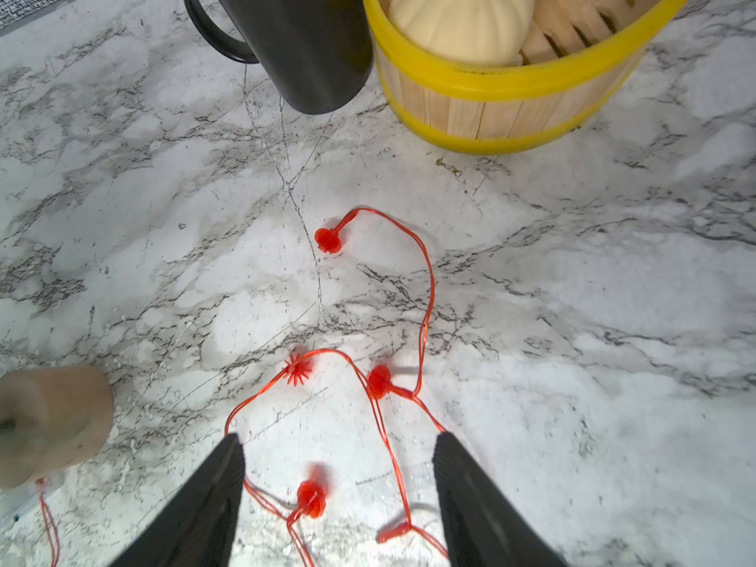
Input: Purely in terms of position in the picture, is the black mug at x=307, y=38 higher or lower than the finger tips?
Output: Higher
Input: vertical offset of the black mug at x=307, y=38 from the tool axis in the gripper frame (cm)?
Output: 12.1 up
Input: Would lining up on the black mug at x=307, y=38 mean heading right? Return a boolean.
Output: False
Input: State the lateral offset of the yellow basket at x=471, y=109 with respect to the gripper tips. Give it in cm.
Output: 7.0 right
